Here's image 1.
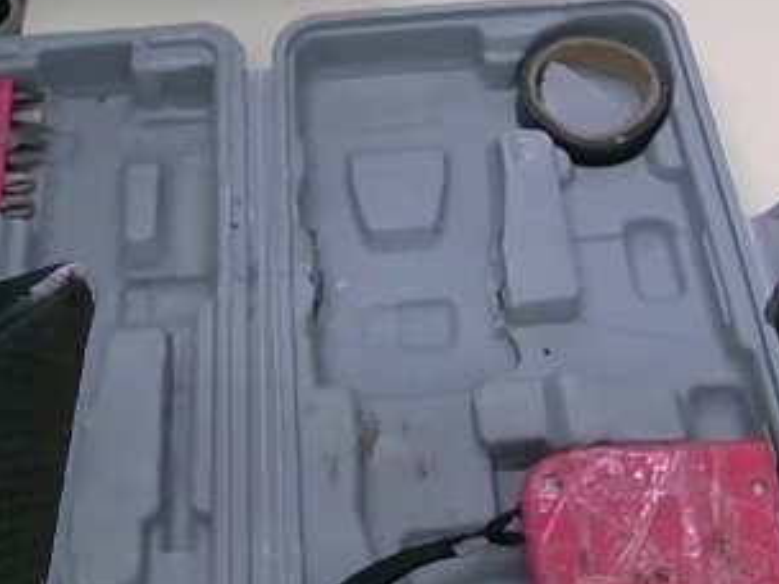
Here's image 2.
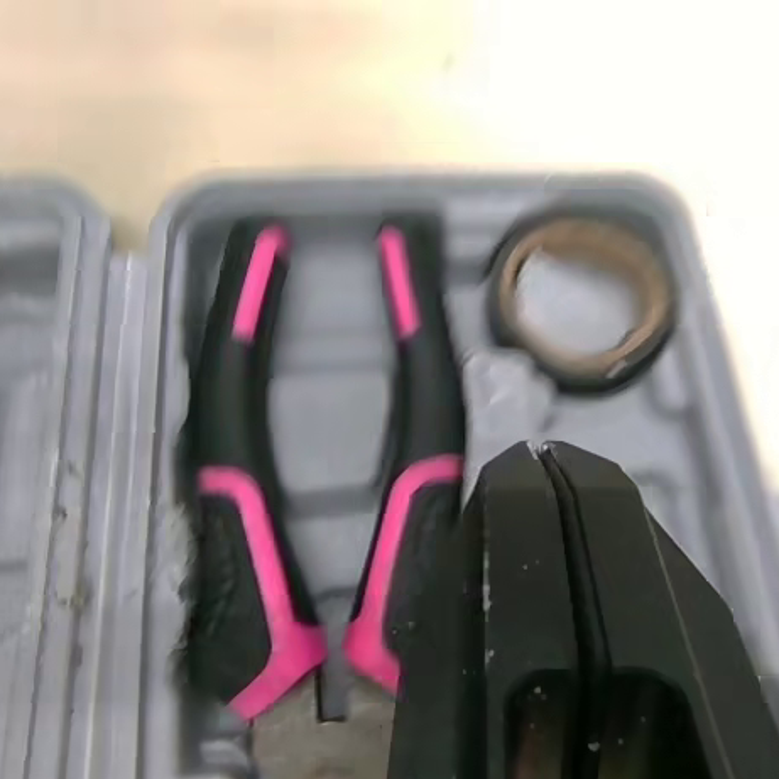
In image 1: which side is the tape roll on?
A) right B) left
A
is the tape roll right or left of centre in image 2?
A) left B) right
B
